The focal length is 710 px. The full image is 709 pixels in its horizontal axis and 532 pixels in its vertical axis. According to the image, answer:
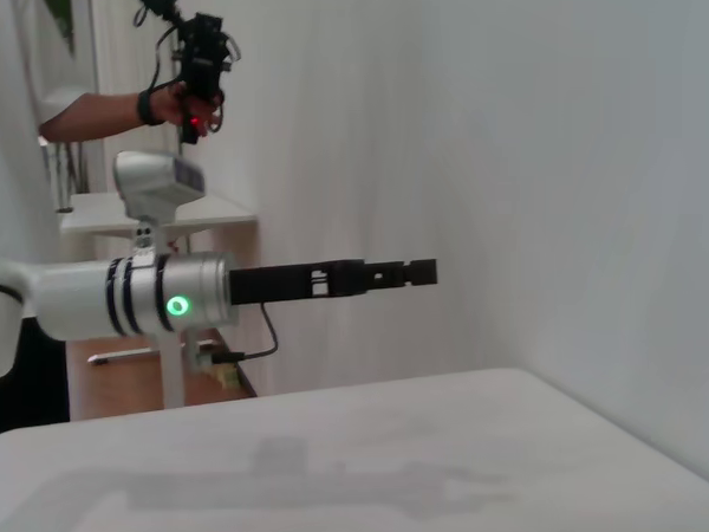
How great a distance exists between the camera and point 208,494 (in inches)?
24.09

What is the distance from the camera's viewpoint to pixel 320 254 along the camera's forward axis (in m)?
1.678

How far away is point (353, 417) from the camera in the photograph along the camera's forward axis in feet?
2.477

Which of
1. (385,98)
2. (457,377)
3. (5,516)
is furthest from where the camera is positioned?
(385,98)

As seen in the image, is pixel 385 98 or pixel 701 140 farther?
pixel 385 98

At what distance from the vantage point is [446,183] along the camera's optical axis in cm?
108.1

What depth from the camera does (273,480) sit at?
2.078 ft

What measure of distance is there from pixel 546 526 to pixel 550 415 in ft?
0.715

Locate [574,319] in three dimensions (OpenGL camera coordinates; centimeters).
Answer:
(25.3, -6.2, -82.1)

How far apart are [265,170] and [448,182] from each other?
111.3 centimetres

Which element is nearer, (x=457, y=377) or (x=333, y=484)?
(x=333, y=484)

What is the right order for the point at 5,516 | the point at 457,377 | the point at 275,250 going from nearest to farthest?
the point at 5,516 → the point at 457,377 → the point at 275,250

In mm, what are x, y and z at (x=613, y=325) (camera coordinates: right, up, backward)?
(276, -63, -762)

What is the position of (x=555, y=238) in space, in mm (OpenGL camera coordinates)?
(237, 33, -843)

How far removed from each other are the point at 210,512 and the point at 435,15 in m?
0.786

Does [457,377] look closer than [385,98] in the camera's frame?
Yes

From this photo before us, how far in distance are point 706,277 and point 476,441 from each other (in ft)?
0.856

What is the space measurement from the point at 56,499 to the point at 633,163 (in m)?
0.616

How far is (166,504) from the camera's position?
0.598 meters

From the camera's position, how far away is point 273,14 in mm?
1878

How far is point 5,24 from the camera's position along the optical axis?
127.3 cm

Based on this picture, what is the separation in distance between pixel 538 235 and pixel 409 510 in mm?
413

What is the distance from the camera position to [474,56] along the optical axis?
97.9 centimetres
